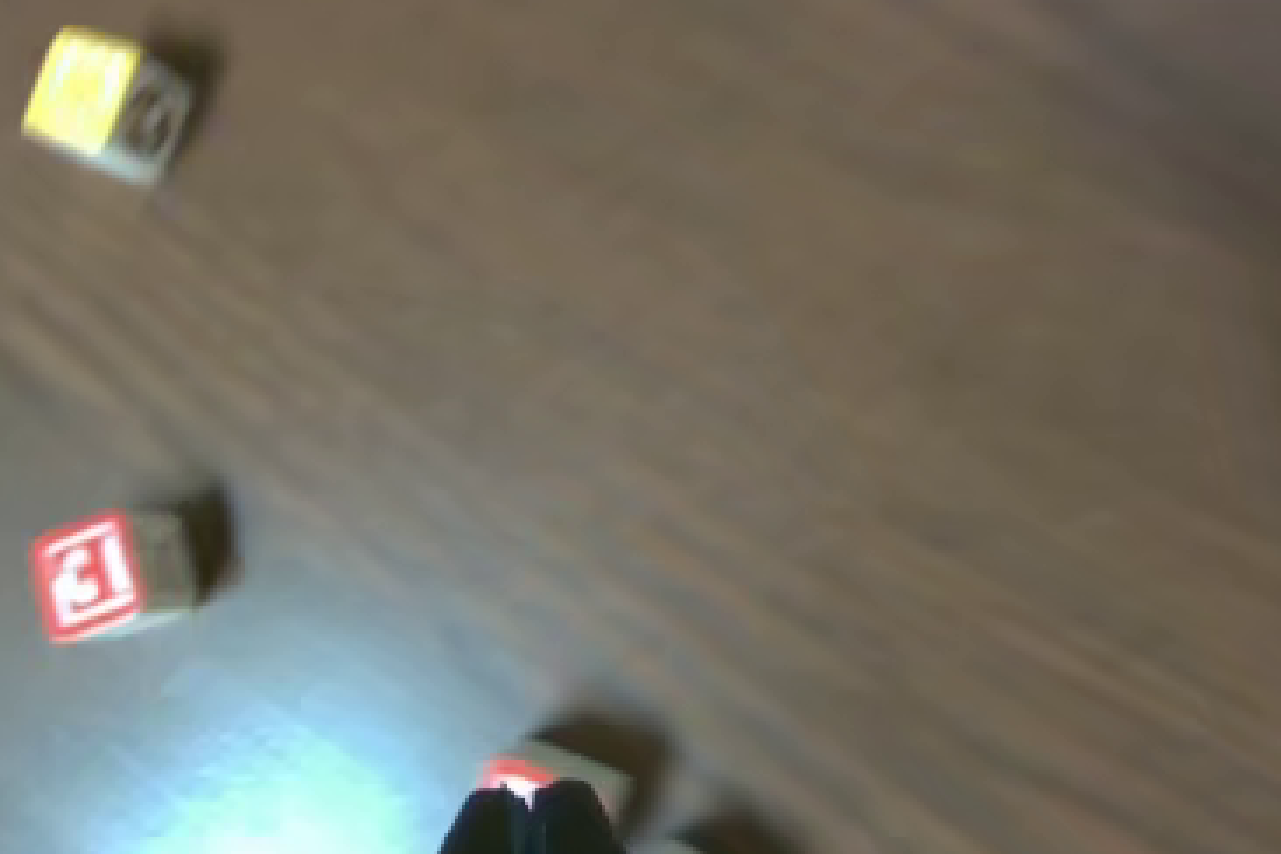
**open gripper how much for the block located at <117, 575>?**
That'd be about 42 millimetres.

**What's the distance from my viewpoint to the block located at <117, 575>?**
The camera is 309 millimetres from the block located at <117, 575>.

